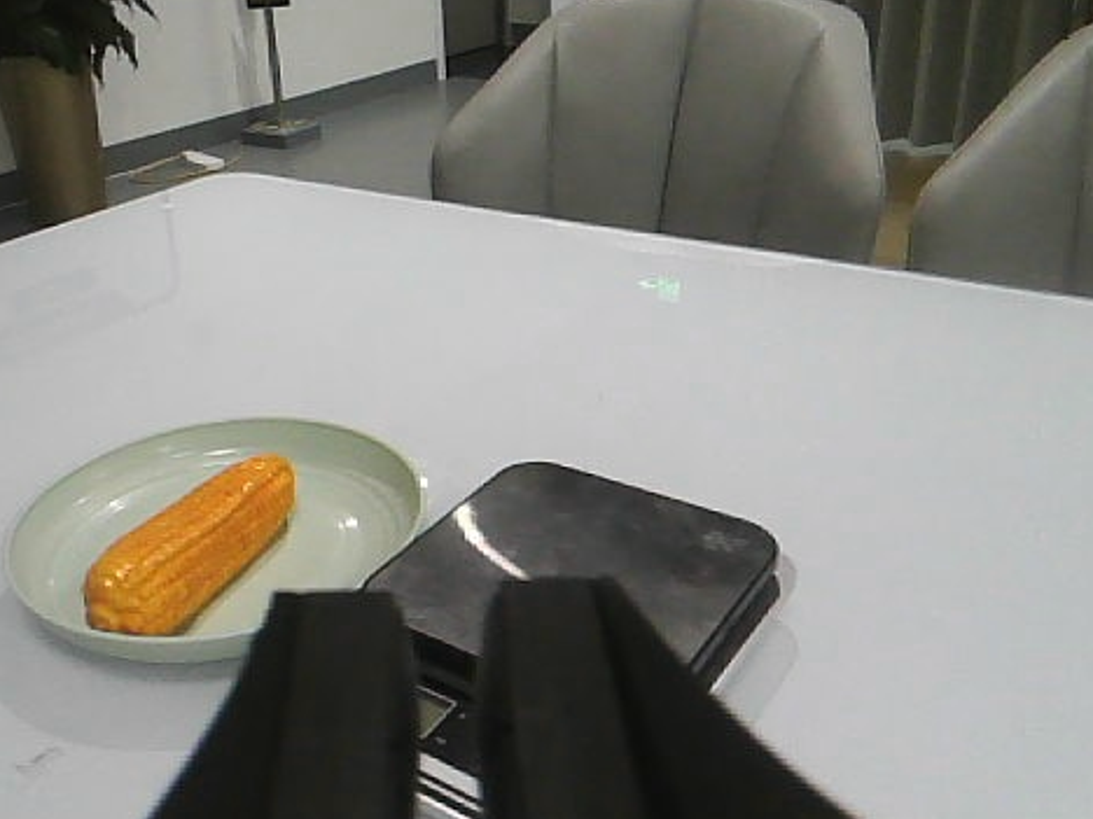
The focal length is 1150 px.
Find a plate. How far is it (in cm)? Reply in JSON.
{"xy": [358, 509], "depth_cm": 58.6}
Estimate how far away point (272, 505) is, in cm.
54.9
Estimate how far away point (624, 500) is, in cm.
52.2
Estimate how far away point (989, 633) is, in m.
0.483
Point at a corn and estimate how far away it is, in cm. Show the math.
Position in the image: (155, 579)
Endpoints: (160, 512), (228, 582)
Span in the image = sqrt((228 - 160)**2 + (582 - 512)**2) = 98 px
Actual span ~ 4.4 cm
Distance = focal length * actual span / span in the image = 1150 * 4.4 / 98 = 51.6 cm
